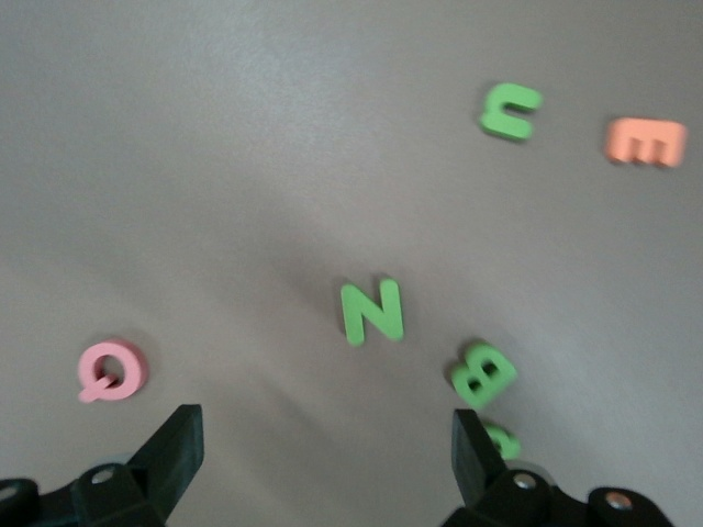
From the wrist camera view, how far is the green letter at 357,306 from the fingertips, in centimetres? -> around 7.1 centimeters
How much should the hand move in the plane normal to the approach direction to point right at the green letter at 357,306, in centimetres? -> right: 1.2 centimeters, up: 3.7 centimeters
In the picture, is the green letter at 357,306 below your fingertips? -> no
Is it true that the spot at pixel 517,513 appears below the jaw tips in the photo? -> yes
